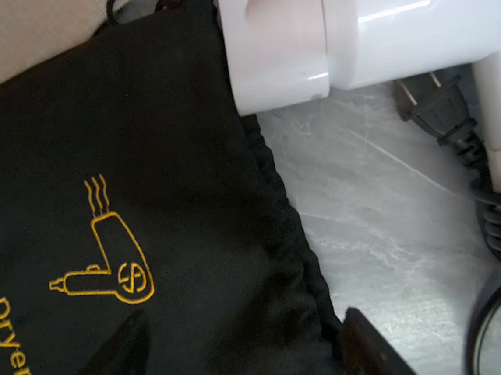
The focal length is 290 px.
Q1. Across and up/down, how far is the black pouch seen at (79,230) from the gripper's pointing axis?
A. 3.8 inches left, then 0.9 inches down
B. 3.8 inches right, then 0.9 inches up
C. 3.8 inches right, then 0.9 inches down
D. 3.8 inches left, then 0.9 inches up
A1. A. 3.8 inches left, then 0.9 inches down

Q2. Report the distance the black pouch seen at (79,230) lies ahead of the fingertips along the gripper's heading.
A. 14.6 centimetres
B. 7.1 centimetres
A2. B. 7.1 centimetres

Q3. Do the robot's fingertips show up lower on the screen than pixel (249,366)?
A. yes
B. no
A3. B. no

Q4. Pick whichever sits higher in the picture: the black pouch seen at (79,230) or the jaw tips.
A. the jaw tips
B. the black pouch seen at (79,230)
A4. B. the black pouch seen at (79,230)

